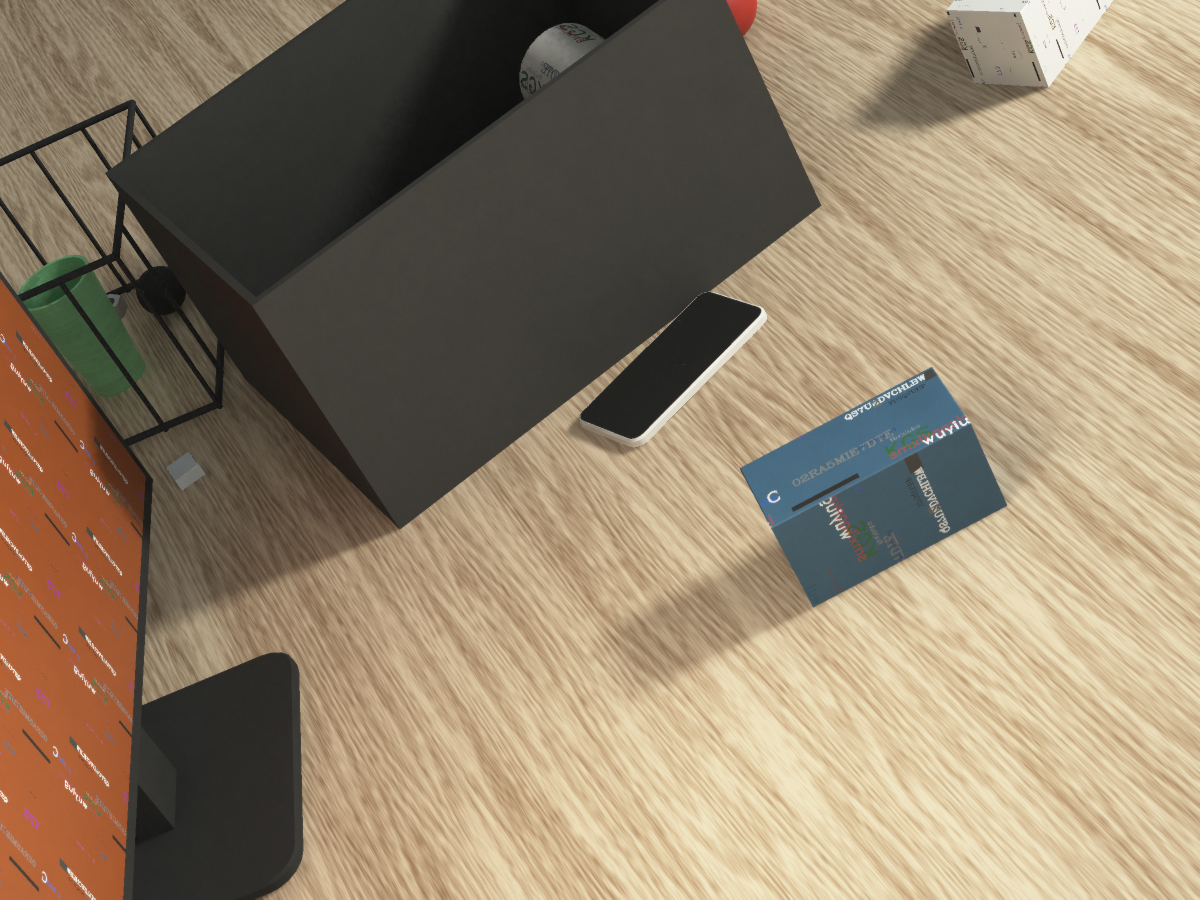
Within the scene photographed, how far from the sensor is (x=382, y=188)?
2.03 m

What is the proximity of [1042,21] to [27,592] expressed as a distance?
846 millimetres

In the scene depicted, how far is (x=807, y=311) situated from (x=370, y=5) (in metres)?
0.45

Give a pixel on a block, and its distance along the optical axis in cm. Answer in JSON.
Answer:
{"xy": [185, 471], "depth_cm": 196.2}

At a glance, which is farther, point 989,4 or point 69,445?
point 989,4

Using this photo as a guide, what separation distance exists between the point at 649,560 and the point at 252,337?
0.35 m

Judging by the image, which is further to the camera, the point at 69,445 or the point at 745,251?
the point at 745,251

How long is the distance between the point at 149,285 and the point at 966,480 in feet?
2.86

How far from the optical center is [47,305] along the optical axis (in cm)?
204.2

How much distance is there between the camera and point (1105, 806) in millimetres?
1362

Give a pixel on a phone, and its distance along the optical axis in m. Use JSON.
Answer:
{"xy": [672, 368], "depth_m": 1.799}

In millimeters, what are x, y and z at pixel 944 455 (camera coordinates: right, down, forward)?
(210, 3, 1529)

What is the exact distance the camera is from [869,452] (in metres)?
1.54

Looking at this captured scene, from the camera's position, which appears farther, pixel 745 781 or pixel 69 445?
pixel 69 445

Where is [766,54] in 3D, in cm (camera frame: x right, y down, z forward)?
(13.8, -32.7, 207.3)

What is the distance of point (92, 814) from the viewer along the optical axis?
1.52 metres

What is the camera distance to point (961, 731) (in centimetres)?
144.5

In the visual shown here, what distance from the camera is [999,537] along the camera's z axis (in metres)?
1.55

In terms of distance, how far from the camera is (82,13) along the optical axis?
2727 millimetres
